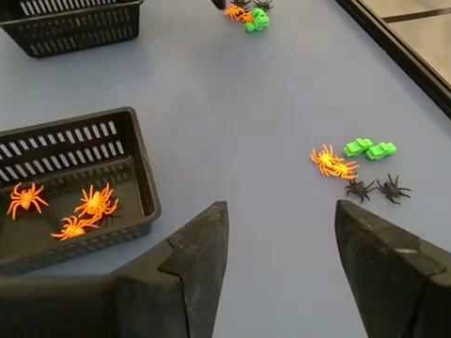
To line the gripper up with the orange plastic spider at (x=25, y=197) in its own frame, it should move 20 cm to the left and 6 cm down.
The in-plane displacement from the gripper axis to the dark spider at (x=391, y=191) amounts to 13 cm to the right and 7 cm down.
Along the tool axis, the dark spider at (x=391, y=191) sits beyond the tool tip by 18 cm.
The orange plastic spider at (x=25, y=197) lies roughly 25 cm from the fingertips.
